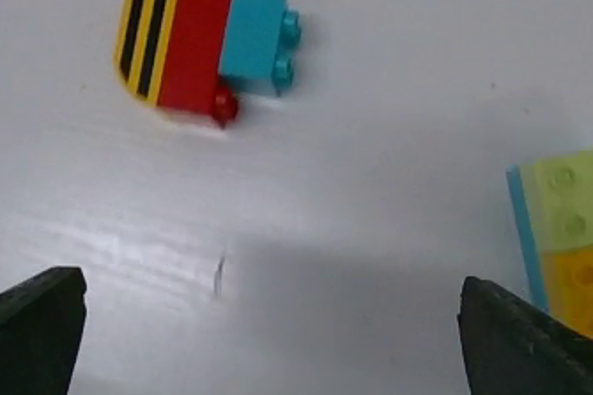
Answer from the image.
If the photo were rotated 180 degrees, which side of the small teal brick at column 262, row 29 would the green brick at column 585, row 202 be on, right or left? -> Left.
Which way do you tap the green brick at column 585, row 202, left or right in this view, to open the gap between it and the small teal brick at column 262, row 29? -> Right.
